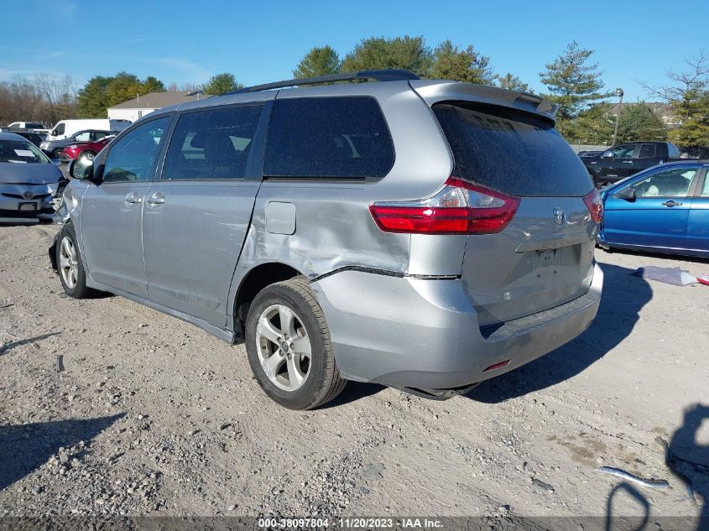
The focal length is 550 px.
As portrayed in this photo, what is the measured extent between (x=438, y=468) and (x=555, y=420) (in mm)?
939

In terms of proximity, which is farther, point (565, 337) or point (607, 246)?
point (607, 246)

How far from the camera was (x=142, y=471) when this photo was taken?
270cm

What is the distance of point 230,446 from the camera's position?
2961mm

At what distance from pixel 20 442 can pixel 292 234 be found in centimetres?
181

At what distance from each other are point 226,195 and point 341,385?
141cm

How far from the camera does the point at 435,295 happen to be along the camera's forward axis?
2.54 metres

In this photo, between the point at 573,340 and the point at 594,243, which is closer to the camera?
the point at 594,243

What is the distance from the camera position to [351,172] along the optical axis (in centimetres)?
292

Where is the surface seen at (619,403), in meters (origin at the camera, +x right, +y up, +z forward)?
(1.73, -0.90, 3.58)

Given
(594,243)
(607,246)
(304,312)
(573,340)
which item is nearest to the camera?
(304,312)

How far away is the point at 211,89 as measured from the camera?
64.0 m

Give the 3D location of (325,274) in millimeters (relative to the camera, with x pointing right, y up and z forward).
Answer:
(-155, -49, 2889)

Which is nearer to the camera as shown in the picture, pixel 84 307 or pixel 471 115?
pixel 471 115

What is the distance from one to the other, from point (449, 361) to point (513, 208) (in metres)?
0.83

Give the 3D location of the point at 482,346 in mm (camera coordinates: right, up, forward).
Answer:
(620, -389, 2652)

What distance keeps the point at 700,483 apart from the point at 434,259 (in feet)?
5.74

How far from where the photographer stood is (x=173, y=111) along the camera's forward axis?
4.32 meters

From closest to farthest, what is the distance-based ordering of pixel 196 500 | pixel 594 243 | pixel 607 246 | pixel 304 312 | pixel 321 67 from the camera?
pixel 196 500 < pixel 304 312 < pixel 594 243 < pixel 607 246 < pixel 321 67

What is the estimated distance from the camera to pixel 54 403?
3.33 m

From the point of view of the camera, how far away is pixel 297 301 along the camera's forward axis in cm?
302

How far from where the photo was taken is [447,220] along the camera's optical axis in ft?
8.35

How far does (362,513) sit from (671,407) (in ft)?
7.53
